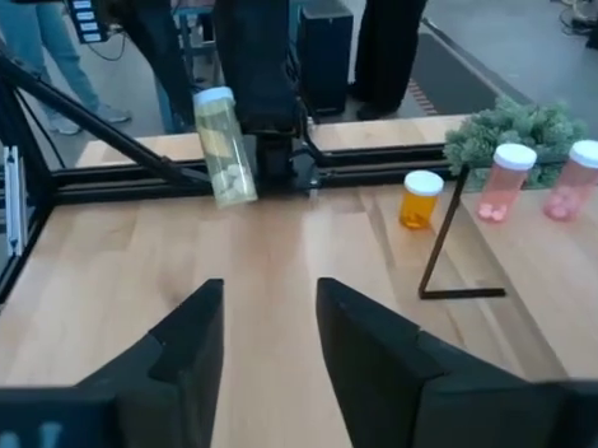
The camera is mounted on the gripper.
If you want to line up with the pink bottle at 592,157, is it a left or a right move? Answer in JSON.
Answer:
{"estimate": "right"}
